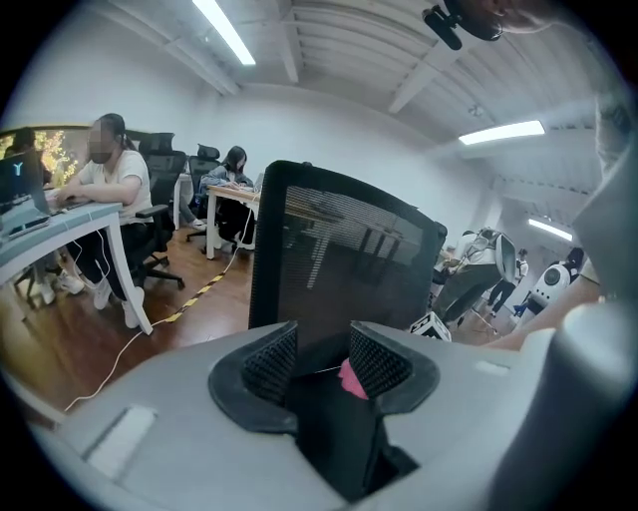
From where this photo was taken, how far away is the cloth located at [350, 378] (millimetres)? 263 millimetres
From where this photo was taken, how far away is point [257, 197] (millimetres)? 1141 millimetres
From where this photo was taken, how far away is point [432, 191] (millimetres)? 2325 millimetres
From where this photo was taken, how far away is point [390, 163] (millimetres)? 2191 millimetres
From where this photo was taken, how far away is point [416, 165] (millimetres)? 2170 millimetres
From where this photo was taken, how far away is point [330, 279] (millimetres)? 282 millimetres
